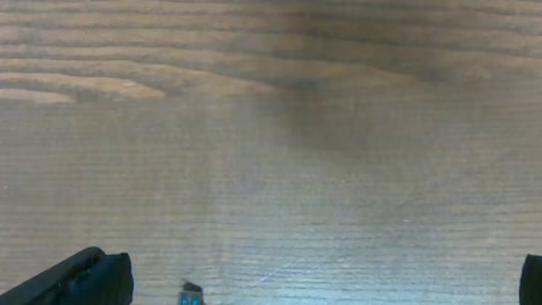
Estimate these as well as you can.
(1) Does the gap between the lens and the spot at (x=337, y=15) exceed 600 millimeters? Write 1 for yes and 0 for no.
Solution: 0
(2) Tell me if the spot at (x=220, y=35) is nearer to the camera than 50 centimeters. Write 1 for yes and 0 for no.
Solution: 1
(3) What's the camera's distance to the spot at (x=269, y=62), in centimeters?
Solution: The spot at (x=269, y=62) sits about 29.9 centimeters away.
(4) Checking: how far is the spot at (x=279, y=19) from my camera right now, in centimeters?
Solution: Looks like 30.1 centimeters.
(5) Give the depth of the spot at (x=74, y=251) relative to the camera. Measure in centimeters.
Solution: 30.8 centimeters from the camera.
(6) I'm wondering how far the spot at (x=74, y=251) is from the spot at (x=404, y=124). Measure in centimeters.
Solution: I get 21.7 centimeters.
